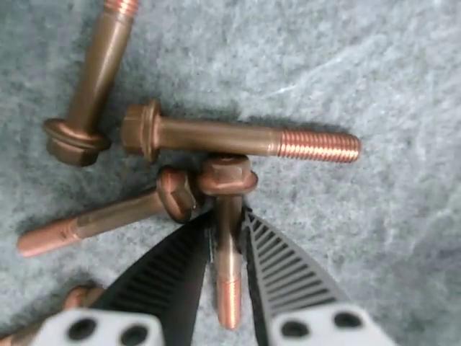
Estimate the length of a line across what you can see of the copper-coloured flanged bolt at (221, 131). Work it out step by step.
Physical size ~ 5.8 cm
Edges: (121, 130), (313, 132)
Apparent size = sqrt((313 - 121)**2 + (132 - 130)**2) = 192 px
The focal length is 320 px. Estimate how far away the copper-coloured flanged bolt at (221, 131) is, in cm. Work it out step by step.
Depth = focal length * physical size / apparent size = 320 * 5.8 / 192 = 9.7 cm
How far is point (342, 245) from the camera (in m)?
0.123
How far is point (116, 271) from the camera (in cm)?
13.0
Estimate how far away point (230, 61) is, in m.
0.103
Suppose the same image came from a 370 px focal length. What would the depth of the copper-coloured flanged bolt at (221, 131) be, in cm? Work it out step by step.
Depth = focal length * physical size / apparent size = 370 * 5.8 / 192 = 11.2 cm
